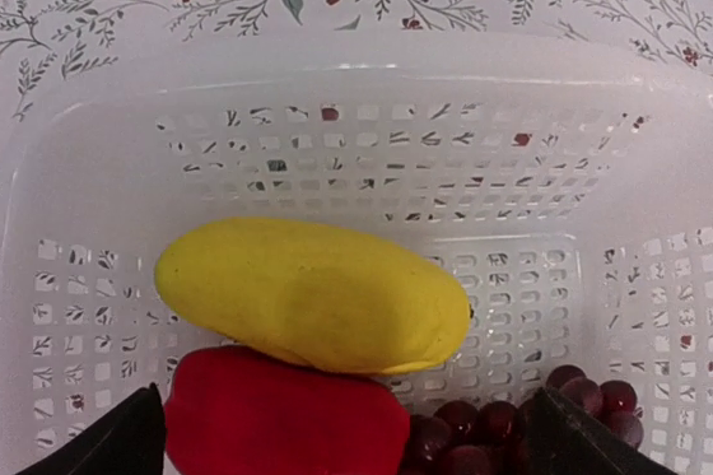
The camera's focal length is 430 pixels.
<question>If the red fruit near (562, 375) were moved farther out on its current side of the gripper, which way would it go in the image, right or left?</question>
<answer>right</answer>
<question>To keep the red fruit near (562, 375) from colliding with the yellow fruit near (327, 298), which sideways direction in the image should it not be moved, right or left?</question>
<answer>left</answer>
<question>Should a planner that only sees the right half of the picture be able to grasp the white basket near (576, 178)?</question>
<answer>yes</answer>
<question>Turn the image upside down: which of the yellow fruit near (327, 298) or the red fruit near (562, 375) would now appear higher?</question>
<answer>the red fruit</answer>
